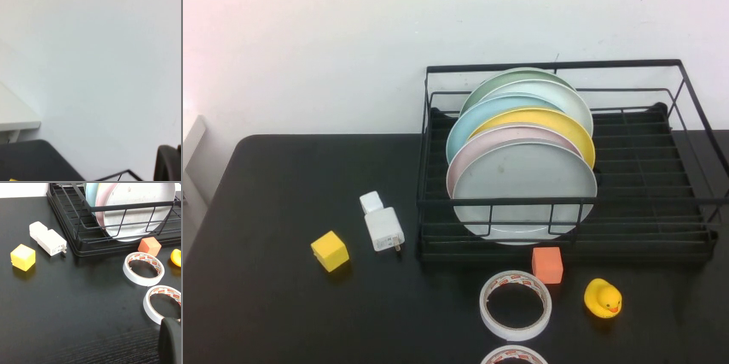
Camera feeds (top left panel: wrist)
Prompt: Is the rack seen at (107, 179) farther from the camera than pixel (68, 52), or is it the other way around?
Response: pixel (68, 52)

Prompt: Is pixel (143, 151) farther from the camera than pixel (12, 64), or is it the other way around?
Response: pixel (12, 64)

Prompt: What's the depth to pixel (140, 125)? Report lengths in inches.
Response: approximately 30.2 inches

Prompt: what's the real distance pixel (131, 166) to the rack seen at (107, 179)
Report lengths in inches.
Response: approximately 3.5 inches

